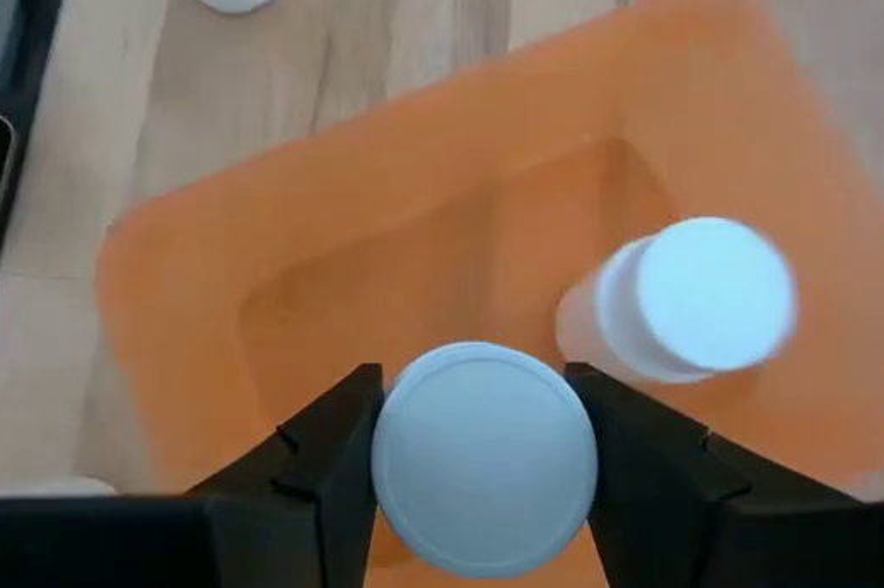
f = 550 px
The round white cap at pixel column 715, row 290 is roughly 1.4 in across.
